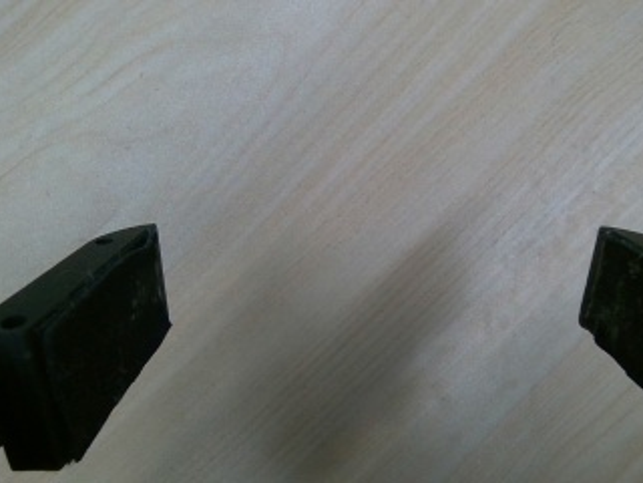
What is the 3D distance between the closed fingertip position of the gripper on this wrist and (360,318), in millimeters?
33

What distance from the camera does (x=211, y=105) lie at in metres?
0.135

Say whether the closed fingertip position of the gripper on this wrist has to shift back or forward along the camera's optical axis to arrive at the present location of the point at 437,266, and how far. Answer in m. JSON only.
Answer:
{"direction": "forward", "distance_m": 0.024}

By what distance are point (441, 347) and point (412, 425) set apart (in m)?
0.026

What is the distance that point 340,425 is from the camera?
13.4 cm

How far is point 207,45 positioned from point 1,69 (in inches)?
2.41

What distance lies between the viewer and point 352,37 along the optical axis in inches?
5.34

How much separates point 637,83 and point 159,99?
0.153 m

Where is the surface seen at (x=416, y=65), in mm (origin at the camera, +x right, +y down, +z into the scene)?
(30, -55, 136)

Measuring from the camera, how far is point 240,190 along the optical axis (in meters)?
0.135

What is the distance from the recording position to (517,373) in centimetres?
13.5

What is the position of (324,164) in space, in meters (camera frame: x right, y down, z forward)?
(0.001, -0.024, 0.135)

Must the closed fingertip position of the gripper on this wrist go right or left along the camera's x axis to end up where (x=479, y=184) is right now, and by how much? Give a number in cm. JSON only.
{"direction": "right", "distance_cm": 3.4}

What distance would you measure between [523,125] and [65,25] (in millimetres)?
144

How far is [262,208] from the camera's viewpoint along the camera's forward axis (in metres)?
0.135

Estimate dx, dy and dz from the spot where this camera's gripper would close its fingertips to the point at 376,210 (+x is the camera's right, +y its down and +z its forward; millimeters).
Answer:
(2, -12, 24)

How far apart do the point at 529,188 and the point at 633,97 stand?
4.7 cm

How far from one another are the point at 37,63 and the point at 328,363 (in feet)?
0.412

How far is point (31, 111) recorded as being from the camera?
13.4cm

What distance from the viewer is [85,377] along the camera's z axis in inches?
2.73

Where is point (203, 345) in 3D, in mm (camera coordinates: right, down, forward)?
(-35, 31, 134)

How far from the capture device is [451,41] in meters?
0.136
